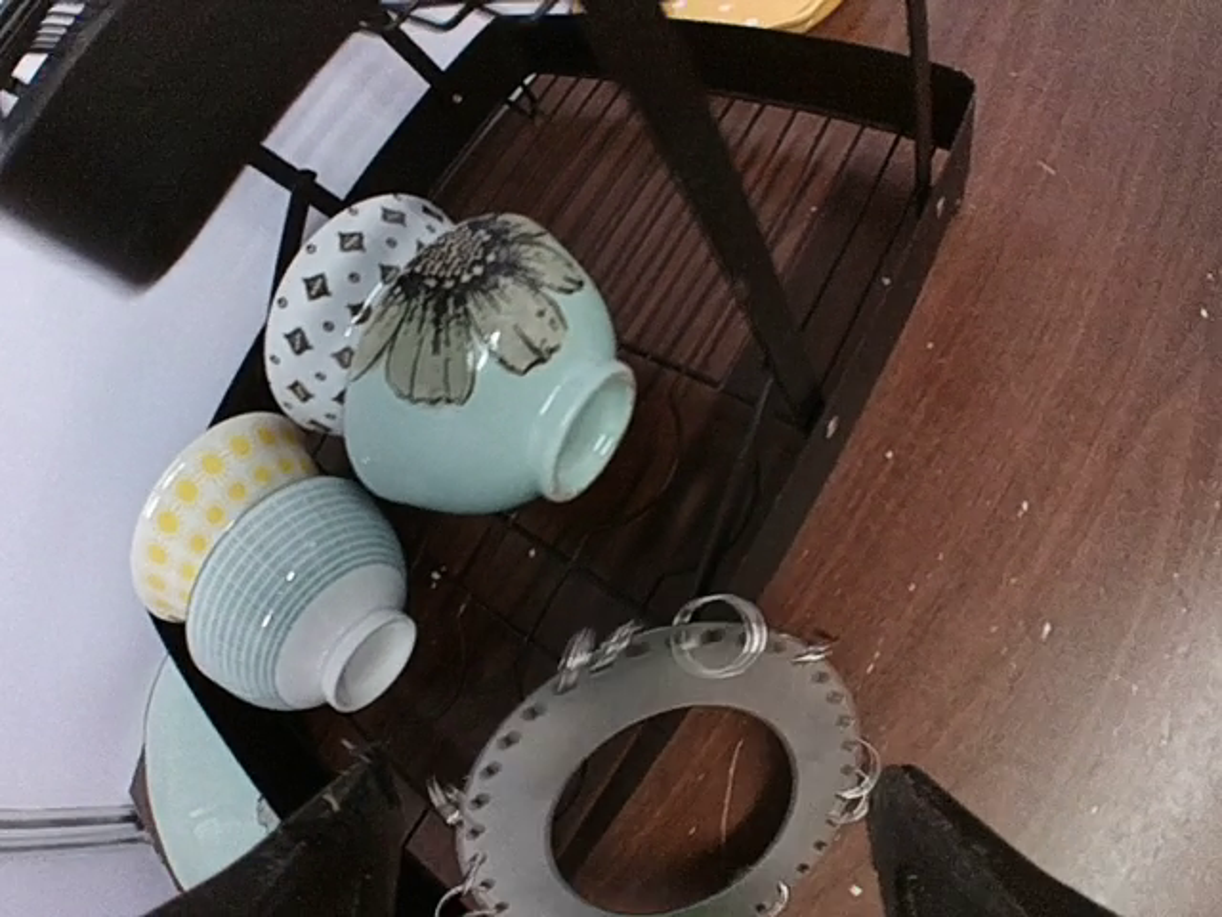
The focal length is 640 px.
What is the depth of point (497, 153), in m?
0.356
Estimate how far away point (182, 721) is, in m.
0.338
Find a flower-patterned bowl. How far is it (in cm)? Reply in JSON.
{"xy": [489, 390], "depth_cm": 19.0}
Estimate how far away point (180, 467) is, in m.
0.232
